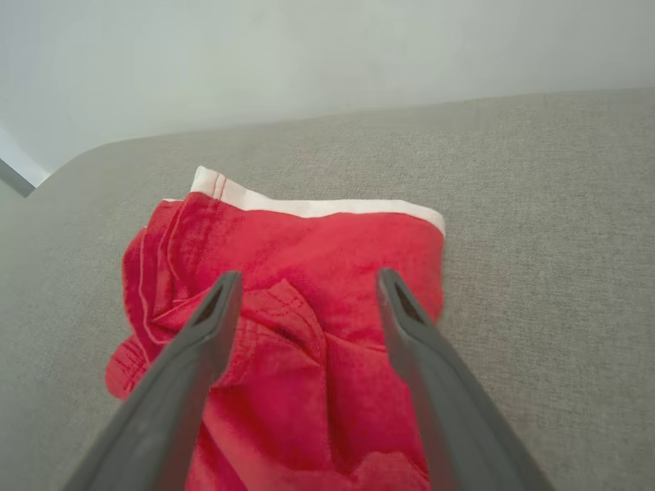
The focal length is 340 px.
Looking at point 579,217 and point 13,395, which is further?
point 13,395

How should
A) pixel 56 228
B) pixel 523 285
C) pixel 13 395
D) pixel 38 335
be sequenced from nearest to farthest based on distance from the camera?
pixel 523 285, pixel 13 395, pixel 38 335, pixel 56 228

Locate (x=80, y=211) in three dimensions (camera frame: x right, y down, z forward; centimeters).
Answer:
(-29.5, -4.1, 39.4)

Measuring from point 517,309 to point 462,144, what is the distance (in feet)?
0.500

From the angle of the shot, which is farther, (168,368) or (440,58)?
(440,58)

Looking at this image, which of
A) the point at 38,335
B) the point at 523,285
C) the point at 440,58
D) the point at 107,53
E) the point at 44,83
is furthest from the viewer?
the point at 44,83

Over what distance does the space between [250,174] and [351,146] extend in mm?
100

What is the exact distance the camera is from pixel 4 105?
34.00 inches

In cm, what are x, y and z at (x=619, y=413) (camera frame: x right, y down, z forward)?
(11.7, 6.7, 12.7)

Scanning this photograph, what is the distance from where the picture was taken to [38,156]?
999 mm

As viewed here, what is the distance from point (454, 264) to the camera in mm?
195

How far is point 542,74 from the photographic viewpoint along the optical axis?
0.411m

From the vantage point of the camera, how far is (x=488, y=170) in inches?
9.44

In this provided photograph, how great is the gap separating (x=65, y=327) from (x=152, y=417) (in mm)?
276

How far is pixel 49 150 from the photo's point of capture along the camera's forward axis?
94.2 centimetres

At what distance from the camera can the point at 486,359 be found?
156 mm

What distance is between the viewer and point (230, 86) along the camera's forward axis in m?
0.576

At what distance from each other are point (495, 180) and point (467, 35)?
0.905 ft

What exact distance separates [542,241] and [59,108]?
1.011 metres

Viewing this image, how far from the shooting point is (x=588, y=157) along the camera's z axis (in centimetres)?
22.2

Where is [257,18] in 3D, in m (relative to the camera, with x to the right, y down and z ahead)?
(-0.097, -0.313, 0.480)

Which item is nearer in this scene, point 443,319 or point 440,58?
point 443,319

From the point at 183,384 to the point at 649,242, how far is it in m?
0.221
